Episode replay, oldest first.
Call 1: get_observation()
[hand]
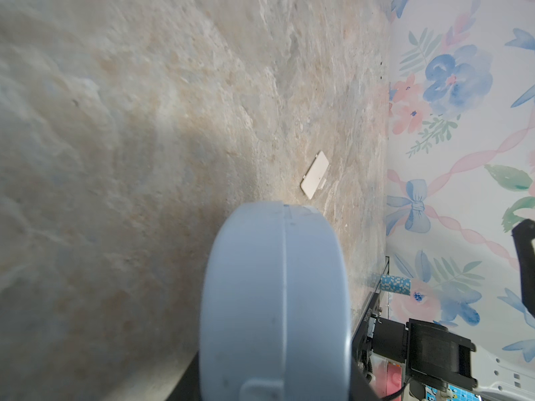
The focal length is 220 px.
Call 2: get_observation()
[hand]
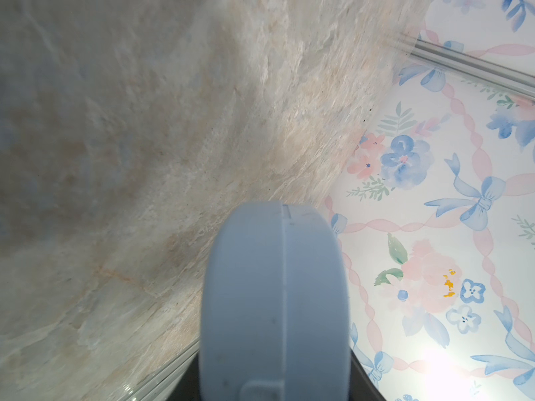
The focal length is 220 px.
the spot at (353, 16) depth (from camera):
8.3 inches
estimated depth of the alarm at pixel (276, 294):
2.2 inches
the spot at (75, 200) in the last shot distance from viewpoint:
3.5 inches
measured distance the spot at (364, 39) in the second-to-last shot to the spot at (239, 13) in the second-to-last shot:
13.0 inches
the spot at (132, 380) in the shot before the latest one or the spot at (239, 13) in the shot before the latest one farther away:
The spot at (239, 13) in the shot before the latest one
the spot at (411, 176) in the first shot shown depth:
24.9 inches
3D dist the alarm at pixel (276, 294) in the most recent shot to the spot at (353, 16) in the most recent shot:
10.0 inches
